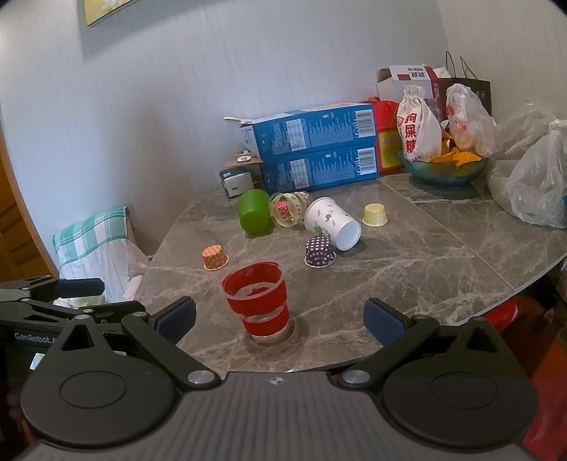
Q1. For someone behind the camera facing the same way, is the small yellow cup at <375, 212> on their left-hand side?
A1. No

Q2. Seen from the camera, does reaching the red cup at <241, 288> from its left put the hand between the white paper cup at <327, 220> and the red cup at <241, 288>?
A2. No

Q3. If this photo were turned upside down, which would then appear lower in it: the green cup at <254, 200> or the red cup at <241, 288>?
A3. The green cup

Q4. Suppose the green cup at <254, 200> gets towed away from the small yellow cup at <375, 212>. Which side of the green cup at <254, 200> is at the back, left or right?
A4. Right

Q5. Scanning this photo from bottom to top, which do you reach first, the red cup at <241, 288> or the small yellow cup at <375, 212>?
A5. The red cup

